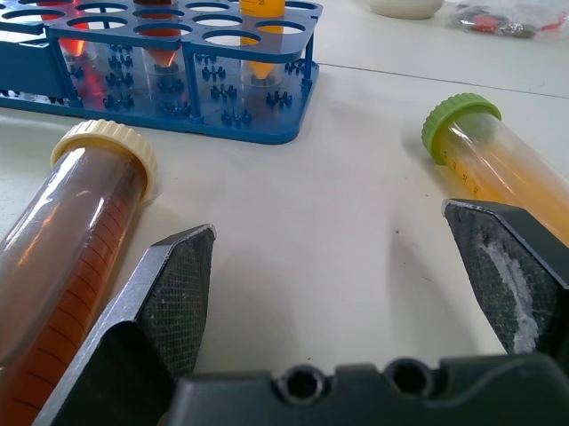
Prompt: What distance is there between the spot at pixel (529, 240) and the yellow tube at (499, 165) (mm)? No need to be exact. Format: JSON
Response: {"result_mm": 84}

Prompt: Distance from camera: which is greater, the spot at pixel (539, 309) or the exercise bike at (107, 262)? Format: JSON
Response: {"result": null}

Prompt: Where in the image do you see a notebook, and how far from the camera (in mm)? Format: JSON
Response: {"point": null, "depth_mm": null}

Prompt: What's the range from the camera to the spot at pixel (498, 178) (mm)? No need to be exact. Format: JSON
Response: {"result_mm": 135}

